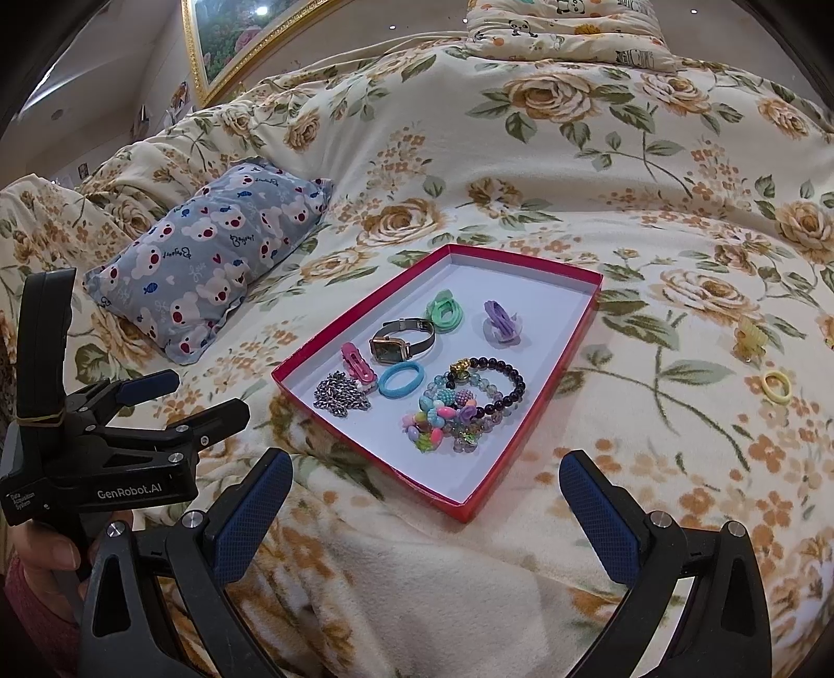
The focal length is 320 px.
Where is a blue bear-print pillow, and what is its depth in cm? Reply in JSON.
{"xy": [178, 283], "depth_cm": 44.1}
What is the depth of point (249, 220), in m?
0.558
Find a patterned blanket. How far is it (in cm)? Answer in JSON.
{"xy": [661, 420], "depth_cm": 18.3}
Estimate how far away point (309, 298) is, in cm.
49.4
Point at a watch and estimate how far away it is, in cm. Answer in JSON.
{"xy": [389, 351], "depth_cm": 29.1}
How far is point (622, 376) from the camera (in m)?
0.227
